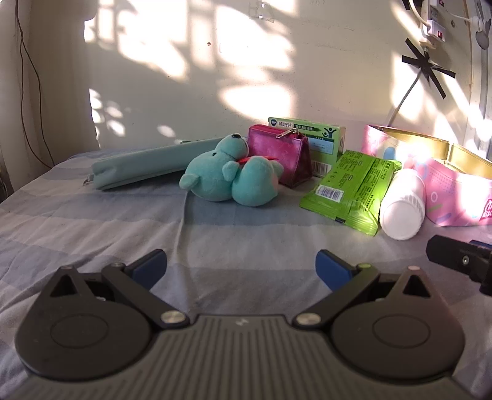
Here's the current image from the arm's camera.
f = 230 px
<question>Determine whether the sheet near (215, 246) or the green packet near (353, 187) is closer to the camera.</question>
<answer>The sheet</answer>
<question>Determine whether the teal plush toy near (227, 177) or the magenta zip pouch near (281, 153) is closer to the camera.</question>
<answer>The teal plush toy</answer>
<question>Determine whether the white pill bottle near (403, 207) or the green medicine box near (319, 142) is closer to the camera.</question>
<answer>The white pill bottle</answer>
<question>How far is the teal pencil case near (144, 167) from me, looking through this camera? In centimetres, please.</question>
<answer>28 cm</answer>
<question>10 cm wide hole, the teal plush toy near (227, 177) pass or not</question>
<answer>Yes</answer>
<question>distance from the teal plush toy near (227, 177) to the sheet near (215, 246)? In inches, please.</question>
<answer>3 in</answer>
